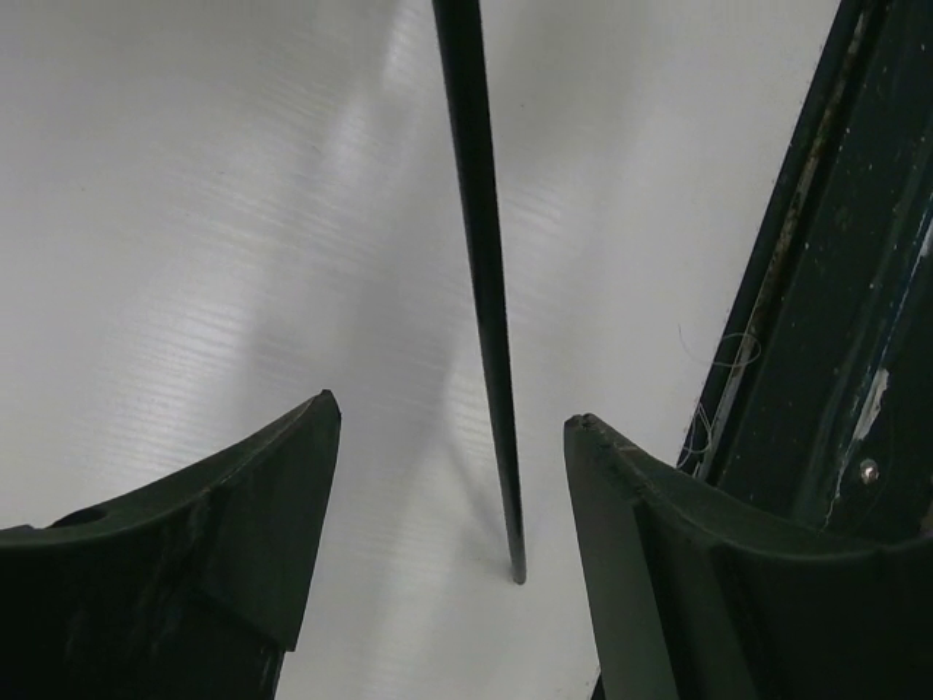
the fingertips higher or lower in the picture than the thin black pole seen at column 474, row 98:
Lower
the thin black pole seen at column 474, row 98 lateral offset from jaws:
Right by 0.7 centimeters
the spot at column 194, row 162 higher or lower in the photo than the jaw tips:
Higher
